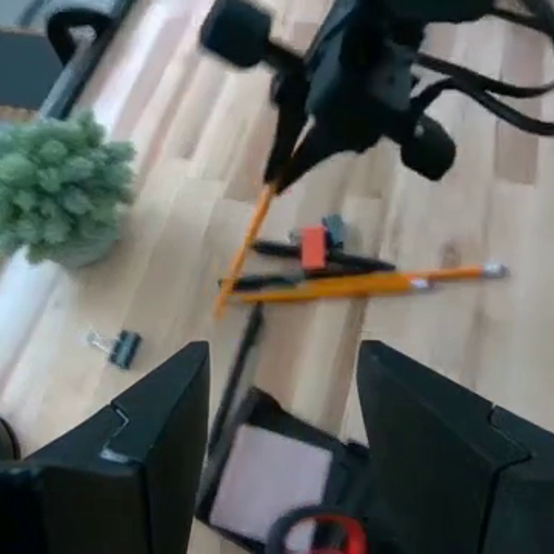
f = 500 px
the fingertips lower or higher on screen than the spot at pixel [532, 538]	higher
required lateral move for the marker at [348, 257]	right
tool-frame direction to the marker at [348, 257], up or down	down
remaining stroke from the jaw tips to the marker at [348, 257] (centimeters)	35.1
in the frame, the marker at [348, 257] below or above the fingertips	above
